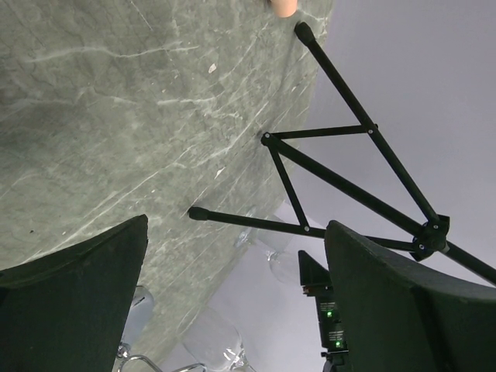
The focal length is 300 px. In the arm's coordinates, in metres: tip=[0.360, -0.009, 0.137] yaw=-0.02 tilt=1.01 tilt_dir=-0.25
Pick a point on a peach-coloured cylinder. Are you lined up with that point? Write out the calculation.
Peach-coloured cylinder: at (284, 12)
Going straight down, the gripper lands at: (66, 116)
Gap right in the image ≈ 0.216 m
Gap up in the image ≈ -0.034 m, after correcting for the viewing angle (in raw pixels, the point is above the landing spot)
Image right, in the arm's axes = (cos(yaw), sin(yaw)) = (cos(-0.02), sin(-0.02)) = (1.000, -0.020)
Image up, in the arm's axes = (-sin(yaw), cos(yaw)) = (0.020, 1.000)
Move = gap right · image right + gap up · image up = 0.216 · (1.000, -0.020) + (-0.034) · (0.020, 1.000) = (0.215, -0.038) m
New position = tip + move = (0.360, -0.009) + (0.215, -0.038) = (0.575, -0.047) m
Distance to move = √(0.215² + (-0.038)²) = 0.218 m
Lined up (within 0.02 m)? 0.218 ≥ 0.02, so no
